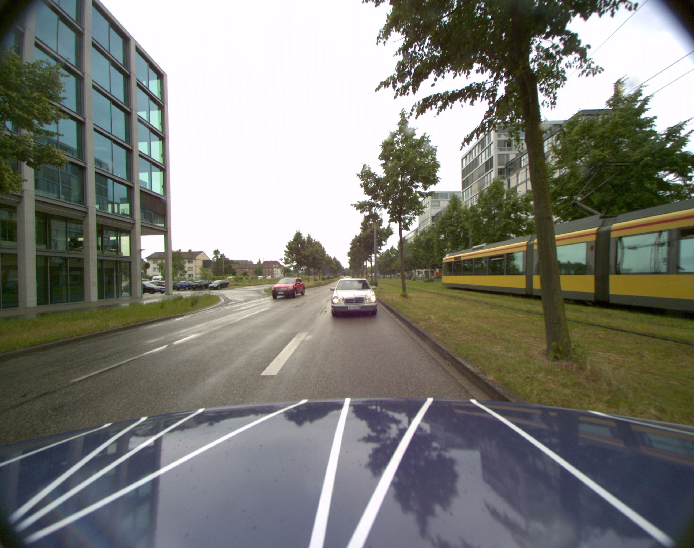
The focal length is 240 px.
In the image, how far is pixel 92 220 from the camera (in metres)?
19.1

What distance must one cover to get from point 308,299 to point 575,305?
49.5 feet

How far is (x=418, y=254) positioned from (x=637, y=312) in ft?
144

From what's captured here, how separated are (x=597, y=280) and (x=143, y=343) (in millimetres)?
14804

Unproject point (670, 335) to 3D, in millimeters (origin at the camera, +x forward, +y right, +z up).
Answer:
(5510, 7282, -1330)

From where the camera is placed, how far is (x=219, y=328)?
8.34m

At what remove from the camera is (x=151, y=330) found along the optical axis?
8.54 meters

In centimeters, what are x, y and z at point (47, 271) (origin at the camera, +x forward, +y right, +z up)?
(1906, -2355, 36)

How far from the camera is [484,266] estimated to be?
52.6 ft

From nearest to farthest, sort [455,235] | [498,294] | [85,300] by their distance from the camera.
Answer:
[498,294] → [85,300] → [455,235]

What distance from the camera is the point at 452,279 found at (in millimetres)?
20964

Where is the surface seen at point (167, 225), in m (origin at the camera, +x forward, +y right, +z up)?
(27.10, -20.09, 5.70)

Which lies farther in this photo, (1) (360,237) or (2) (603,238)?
(1) (360,237)

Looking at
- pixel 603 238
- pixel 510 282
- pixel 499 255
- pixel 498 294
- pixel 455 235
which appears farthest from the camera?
pixel 455 235

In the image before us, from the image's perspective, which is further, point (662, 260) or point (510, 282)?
point (510, 282)

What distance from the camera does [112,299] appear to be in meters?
22.6

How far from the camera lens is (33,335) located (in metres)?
7.50

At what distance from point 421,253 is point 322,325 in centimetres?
4133

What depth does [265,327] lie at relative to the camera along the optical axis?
8299 mm

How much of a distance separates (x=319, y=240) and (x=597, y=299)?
226 feet

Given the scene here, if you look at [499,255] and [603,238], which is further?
[499,255]

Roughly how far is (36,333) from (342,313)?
10099 millimetres

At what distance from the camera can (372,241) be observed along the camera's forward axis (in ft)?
101
